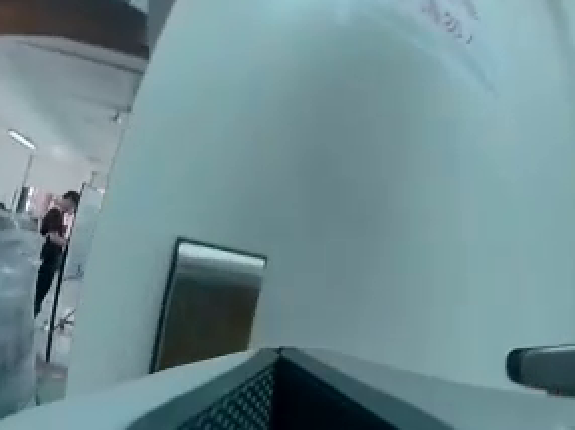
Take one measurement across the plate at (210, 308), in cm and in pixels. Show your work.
Real span ≈ 6.5 cm
Opposite edges: (163, 304), (252, 322)
Apparent span = sqrt((252 - 163)^2 + (322 - 304)^2) = 91 px
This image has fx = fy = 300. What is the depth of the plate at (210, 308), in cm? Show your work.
Depth = focal length * real span / apparent span = 300 * 6.5 / 91 = 21.4 cm
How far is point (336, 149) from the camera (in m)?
0.26
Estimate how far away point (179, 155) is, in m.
0.22
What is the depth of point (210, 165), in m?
0.22
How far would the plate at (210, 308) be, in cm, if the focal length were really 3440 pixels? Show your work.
Depth = focal length * real span / apparent span = 3440 * 6.5 / 91 = 245.7 cm
